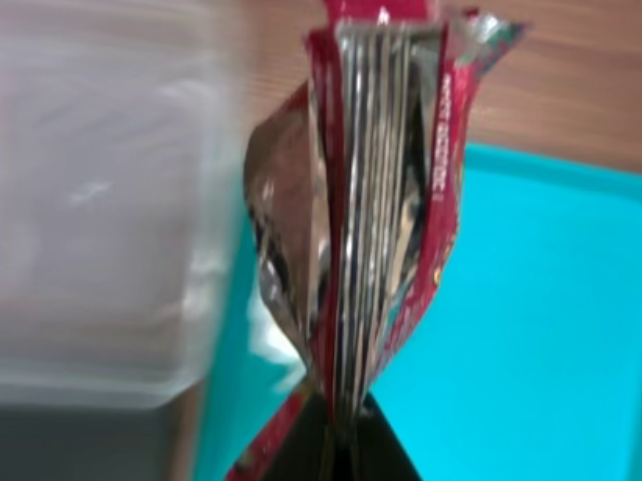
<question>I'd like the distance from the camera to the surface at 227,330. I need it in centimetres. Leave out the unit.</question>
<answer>33.2</answer>
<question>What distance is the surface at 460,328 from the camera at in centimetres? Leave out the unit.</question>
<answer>33.8</answer>
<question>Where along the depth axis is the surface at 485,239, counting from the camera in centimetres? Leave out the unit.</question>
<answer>33.5</answer>
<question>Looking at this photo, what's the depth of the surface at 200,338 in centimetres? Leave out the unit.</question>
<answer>33.2</answer>
